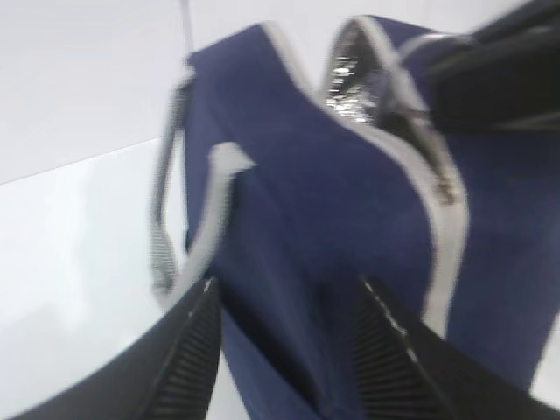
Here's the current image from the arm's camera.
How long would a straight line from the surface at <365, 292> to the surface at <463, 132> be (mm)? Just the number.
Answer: 68
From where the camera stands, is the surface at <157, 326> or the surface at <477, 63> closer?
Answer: surface at <157, 326>
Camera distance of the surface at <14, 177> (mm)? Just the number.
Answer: 472
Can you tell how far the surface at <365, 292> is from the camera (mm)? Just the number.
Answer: 107
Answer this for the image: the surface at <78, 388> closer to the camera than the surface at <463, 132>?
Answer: yep
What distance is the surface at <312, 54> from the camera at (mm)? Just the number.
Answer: 596
